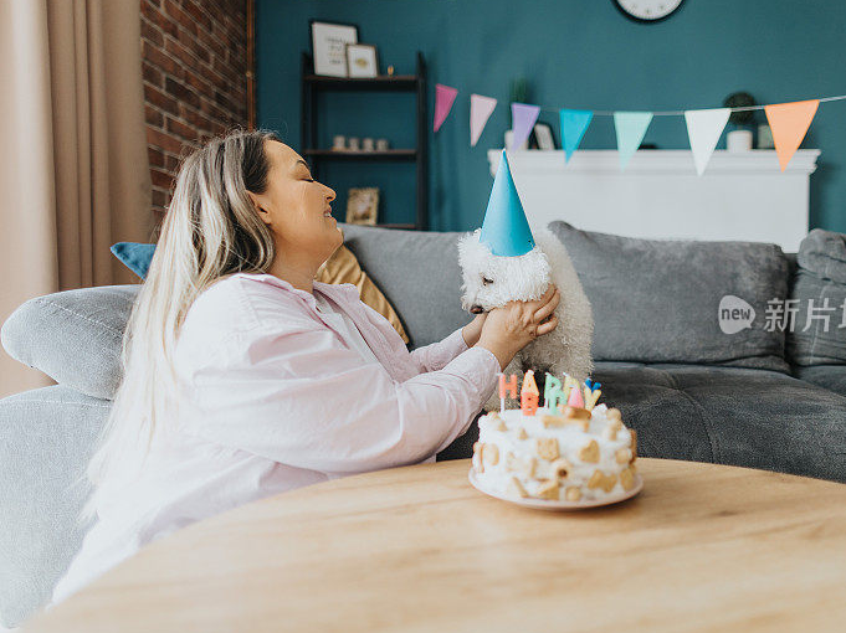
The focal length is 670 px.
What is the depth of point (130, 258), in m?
1.45
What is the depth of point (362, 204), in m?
4.09
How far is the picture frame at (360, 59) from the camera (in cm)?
397.1
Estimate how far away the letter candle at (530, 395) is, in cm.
79.6
